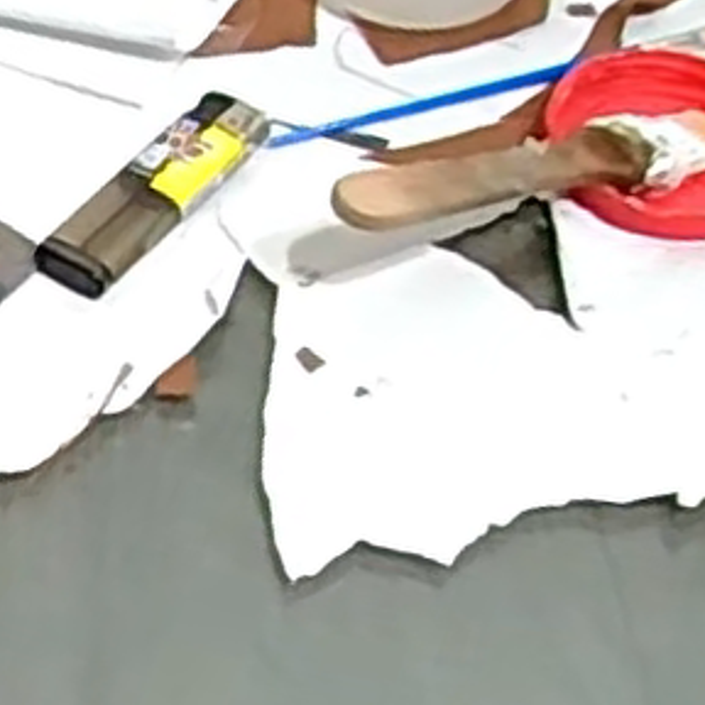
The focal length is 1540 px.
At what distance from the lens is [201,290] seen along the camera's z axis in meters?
0.406

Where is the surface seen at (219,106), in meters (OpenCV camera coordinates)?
(-0.038, -0.069, 0.439)

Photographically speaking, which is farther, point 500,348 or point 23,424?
point 500,348

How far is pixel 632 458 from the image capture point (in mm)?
383

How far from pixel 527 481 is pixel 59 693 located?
0.123m

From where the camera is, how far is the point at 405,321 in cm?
40.5

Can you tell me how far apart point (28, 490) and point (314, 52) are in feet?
0.605

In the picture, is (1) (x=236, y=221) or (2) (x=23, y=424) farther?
(1) (x=236, y=221)

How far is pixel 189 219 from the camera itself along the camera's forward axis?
0.421 meters

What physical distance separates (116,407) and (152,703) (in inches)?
3.33

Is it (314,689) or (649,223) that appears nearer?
(314,689)

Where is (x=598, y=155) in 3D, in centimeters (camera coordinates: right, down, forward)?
(6.7, -5.3, 43.1)

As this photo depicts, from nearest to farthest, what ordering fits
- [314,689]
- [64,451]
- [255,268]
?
[314,689] < [64,451] < [255,268]

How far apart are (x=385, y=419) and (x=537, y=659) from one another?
0.074 m

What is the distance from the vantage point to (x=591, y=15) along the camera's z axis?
0.506 meters

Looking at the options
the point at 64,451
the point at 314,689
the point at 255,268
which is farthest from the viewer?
the point at 255,268

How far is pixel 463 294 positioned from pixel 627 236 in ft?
0.172

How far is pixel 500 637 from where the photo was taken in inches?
13.66

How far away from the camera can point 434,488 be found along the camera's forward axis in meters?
0.366

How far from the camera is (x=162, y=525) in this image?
1.167ft

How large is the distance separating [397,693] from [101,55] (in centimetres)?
22.2

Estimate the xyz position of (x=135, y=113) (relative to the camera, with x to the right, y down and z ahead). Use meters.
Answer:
(-0.064, -0.070, 0.456)

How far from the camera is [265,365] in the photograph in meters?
0.388
